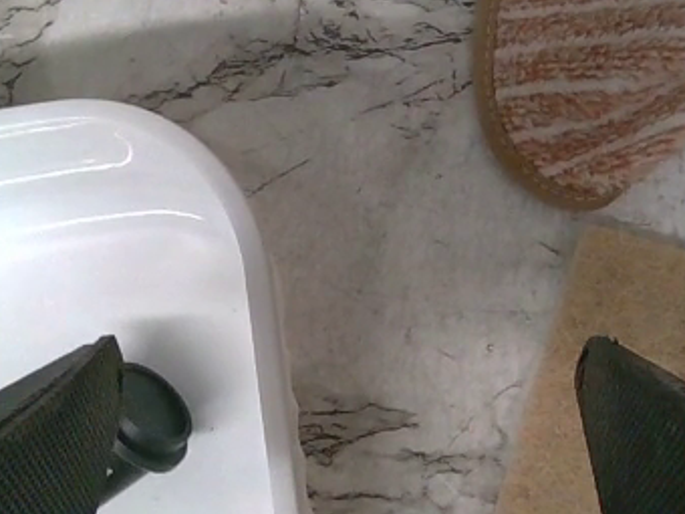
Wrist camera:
Tell me the distance between the camera and pixel column 490, row 186. Round it.

0.24 m

Tell me the distance between the camera and pixel column 202, row 313. Round it.

0.25 m

Tell me the distance between the camera and pixel column 17, row 180. Round it.

0.23 m

Tell me the distance between the camera and pixel column 156, row 434. Round it.

0.22 m

Tell me the distance between the camera and pixel column 329, row 49. Round it.

0.25 m

